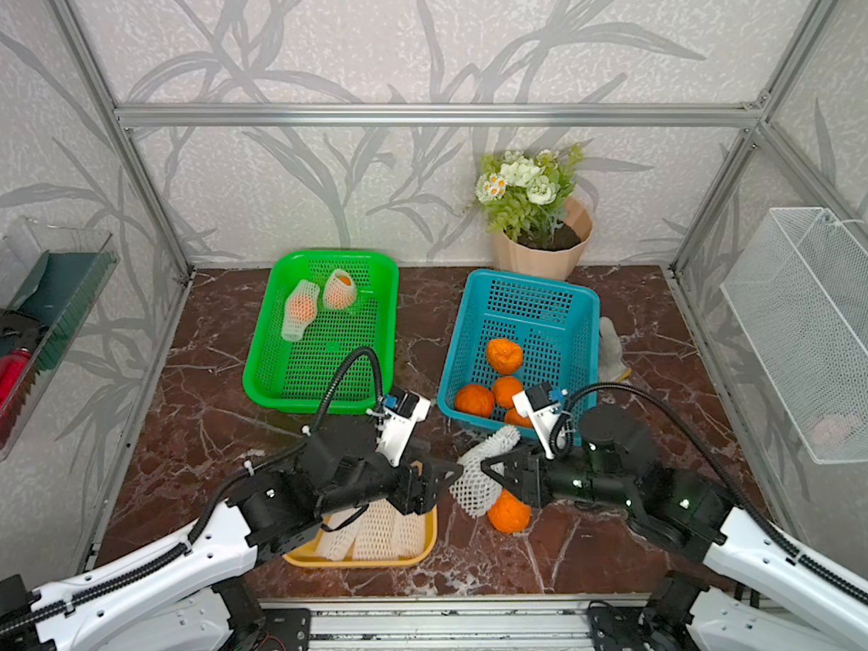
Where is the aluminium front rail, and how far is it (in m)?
(341, 637), 0.761 m
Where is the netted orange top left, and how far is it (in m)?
(302, 302), 1.069 m
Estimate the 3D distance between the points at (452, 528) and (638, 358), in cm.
52.4
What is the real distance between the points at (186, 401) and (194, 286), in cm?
31.1
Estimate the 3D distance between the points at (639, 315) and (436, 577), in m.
0.698
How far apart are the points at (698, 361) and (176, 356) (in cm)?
107.5
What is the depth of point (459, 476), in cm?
69.6
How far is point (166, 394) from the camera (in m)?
1.015
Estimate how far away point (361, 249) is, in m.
1.236
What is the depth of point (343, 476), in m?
0.561
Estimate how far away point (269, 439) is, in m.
0.958
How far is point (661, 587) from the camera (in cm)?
68.5
